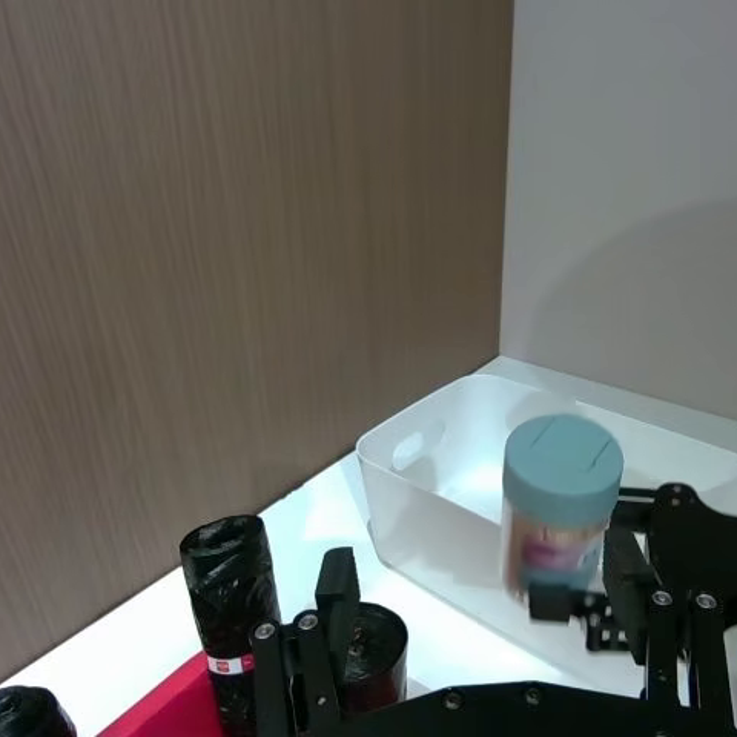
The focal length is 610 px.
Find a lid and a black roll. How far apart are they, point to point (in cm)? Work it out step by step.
Lid: pixel (564, 461), depth: about 24.9 cm
Black roll: pixel (226, 559), depth: about 32.7 cm
Difference across the image: about 18.2 cm
Depth difference = 32.7 - 24.9 = 7.8 cm
Straight-line distance = sqrt(difference across the image^2 + depth difference^2) = sqrt(18.2^2 + 7.8^2) = 19.8 cm
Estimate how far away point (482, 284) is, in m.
0.86
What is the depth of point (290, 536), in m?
0.58
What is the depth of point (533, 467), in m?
0.25
